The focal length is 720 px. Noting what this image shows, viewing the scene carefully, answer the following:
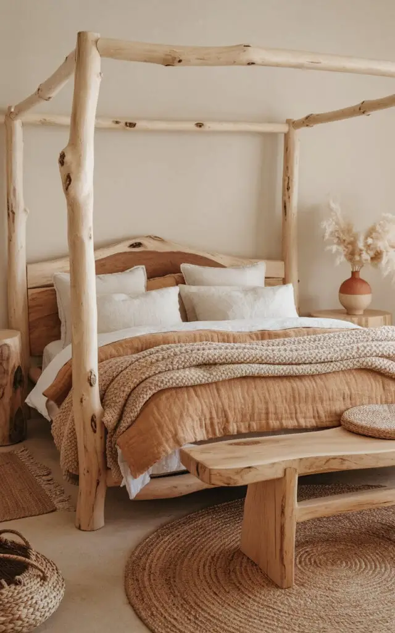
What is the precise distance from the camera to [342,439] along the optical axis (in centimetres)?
258

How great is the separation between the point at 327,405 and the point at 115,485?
909mm

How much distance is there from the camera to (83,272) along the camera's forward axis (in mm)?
2730

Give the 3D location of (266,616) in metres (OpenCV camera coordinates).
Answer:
(0.21, 0.91, 2.17)

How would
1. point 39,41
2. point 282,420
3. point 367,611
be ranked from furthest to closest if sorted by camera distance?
point 39,41
point 282,420
point 367,611

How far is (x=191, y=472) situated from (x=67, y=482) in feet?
3.56

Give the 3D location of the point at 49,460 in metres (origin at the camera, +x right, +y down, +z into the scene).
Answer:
(-0.76, 0.73, 3.64)

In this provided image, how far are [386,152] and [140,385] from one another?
10.9 feet

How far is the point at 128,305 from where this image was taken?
3.88 m

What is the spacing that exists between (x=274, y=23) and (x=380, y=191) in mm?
1427

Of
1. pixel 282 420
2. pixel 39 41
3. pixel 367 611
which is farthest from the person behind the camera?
pixel 39 41

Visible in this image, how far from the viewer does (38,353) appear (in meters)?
4.26

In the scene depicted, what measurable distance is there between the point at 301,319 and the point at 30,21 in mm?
2338

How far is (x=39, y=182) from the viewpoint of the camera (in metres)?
4.29

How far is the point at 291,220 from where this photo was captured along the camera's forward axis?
16.0ft

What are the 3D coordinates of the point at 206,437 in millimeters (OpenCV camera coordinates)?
(34, 457, 2693)

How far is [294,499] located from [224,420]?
49 cm

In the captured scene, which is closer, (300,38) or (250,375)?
(250,375)

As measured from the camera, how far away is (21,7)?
4.14 metres

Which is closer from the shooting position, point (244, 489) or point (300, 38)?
point (244, 489)

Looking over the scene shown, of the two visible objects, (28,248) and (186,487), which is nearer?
(186,487)

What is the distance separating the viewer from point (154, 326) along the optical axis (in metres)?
3.68

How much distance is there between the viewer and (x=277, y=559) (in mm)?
2336
